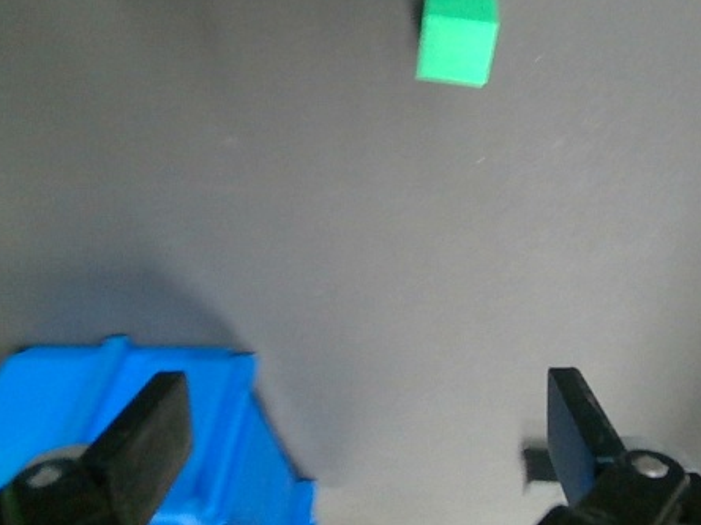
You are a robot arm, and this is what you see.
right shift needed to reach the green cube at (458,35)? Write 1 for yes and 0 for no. 1
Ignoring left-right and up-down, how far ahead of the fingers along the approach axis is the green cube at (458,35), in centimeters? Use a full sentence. The forward offset of the green cube at (458,35) from the gripper's fingertips along the gripper's pointing direction is 15 centimeters.
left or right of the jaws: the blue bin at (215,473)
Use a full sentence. To bring the tool in line with the blue bin at (215,473), nudge it left.
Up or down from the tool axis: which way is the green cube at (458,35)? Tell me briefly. The gripper should go up.
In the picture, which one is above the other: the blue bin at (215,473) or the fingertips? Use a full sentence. In the picture, the fingertips are above the blue bin at (215,473).
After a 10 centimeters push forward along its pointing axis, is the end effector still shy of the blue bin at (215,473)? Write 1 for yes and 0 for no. 1
